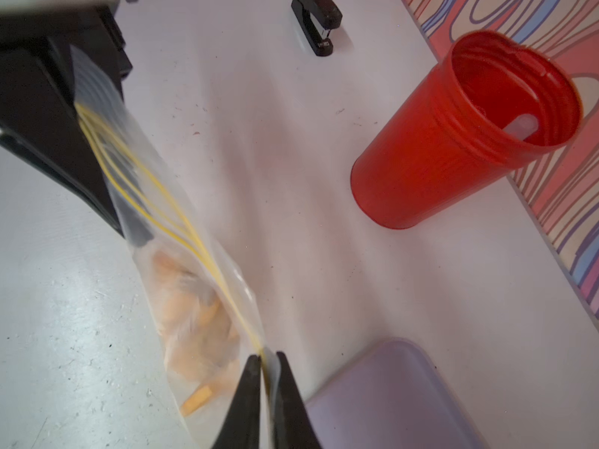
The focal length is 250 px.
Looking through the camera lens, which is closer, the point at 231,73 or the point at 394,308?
the point at 394,308

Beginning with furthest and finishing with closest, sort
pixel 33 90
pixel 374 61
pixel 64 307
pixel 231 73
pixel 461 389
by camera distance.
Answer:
pixel 374 61 → pixel 231 73 → pixel 461 389 → pixel 64 307 → pixel 33 90

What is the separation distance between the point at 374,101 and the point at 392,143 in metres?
0.175

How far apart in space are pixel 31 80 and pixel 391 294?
1.055ft

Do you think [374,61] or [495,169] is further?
[374,61]

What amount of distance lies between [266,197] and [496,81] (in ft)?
0.778

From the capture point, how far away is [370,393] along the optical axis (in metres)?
0.261

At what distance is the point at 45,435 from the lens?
0.177 meters

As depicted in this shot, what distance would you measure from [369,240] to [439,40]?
383 millimetres

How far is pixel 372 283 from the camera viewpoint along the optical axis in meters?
0.299

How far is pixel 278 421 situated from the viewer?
0.069 m

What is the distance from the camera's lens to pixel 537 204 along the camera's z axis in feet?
1.305

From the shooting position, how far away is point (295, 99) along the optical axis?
0.353 meters

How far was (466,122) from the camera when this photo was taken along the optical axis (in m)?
0.193

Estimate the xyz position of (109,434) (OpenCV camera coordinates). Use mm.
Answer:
(-156, 161, 189)

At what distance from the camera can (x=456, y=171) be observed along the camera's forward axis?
8.72 inches

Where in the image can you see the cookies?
(194,322)

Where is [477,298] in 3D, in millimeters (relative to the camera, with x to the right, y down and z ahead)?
(214, 84, 334)
